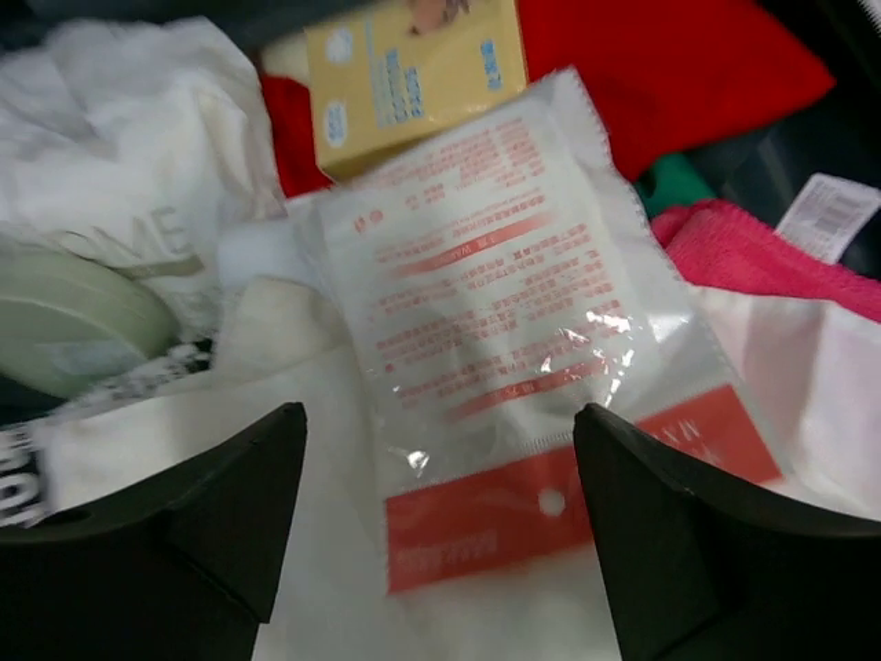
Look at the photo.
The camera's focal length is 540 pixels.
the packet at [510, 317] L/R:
Right
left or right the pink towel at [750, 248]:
Right
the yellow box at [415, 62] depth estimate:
208mm
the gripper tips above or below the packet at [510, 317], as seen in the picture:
Below
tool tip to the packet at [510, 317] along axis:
34mm
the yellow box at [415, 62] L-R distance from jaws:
10mm to the left
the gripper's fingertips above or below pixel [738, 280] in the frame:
Below
